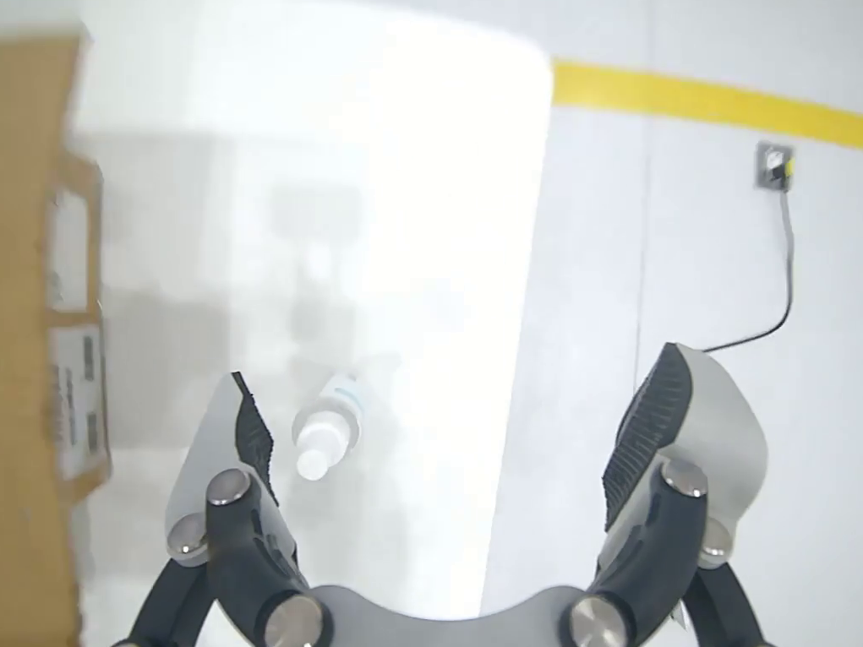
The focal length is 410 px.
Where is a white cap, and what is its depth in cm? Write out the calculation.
Location: (321, 442)
Edges: (300, 431), (341, 458)
Size in the image = √((341 - 300)² + (458 - 431)²) = 49 px
Actual size ≈ 2.5 cm
Distance = focal length · actual size / size in the image = 410 · 2.5 / 49 = 20.9 cm
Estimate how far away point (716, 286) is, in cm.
100.4
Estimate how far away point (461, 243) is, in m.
0.32
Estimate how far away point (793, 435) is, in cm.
109.0
